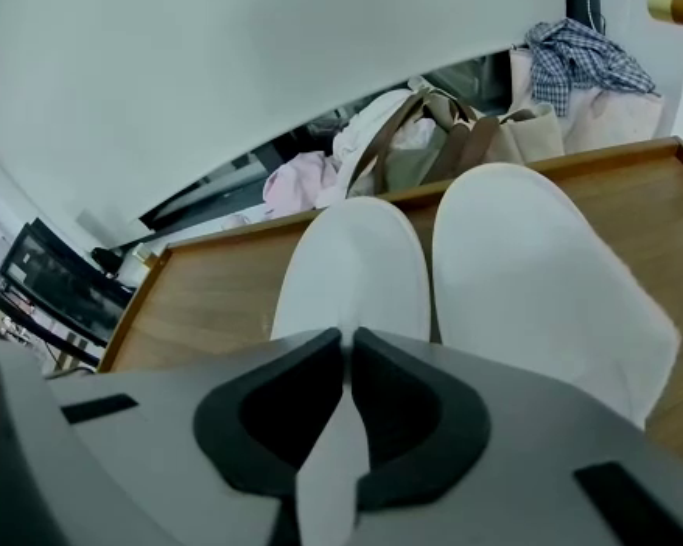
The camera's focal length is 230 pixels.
The surface at (518, 97) is at a depth of 35.0 centimetres.
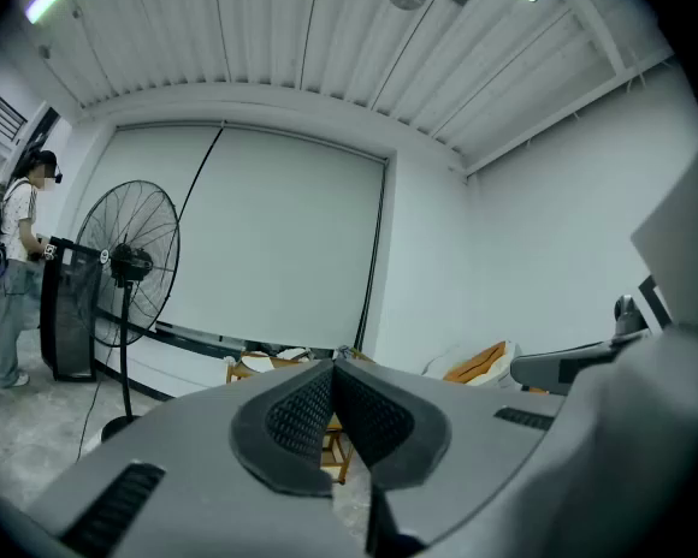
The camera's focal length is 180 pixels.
The surface at (218, 344) is at a depth of 134.2 centimetres.
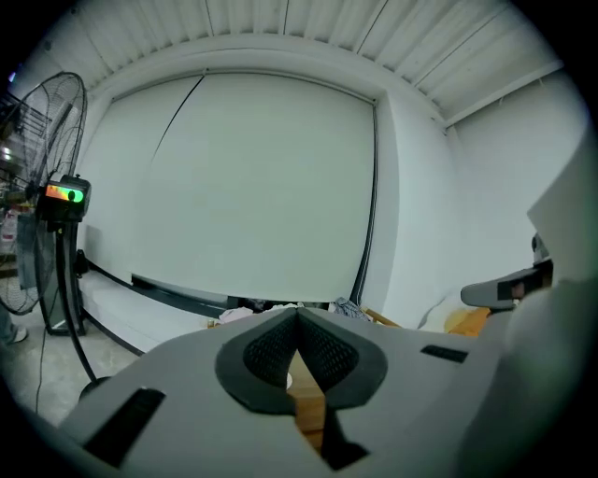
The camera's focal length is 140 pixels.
The surface at (386, 153) is at a depth of 86.4 centimetres.
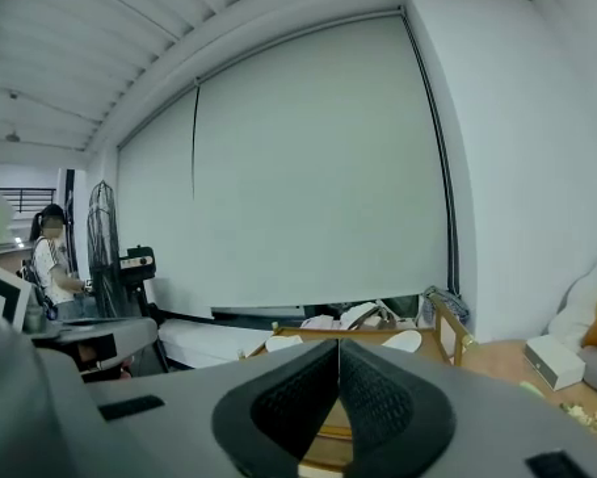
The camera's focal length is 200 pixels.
The surface at (428, 147) is at a depth of 86.9 centimetres.
